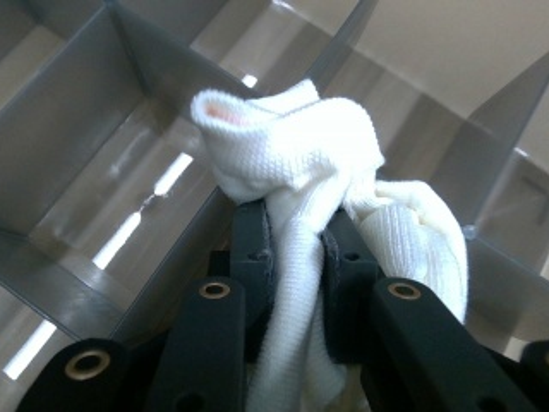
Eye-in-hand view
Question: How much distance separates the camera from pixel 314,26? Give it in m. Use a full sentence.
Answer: Along the camera's viewing axis, pixel 314,26 is 0.168 m out.

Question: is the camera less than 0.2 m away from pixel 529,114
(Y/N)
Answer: Y.

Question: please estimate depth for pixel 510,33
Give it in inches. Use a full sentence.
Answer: From the viewpoint of this photo, pixel 510,33 is 5.0 in away.

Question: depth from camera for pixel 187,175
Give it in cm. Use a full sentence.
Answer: Pixel 187,175 appears at a camera distance of 14.5 cm.

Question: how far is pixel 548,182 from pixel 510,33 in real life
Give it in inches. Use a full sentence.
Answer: distance from pixel 510,33 to pixel 548,182 is roughly 2.7 in

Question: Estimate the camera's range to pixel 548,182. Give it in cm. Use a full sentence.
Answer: Pixel 548,182 appears at a camera distance of 16.2 cm.

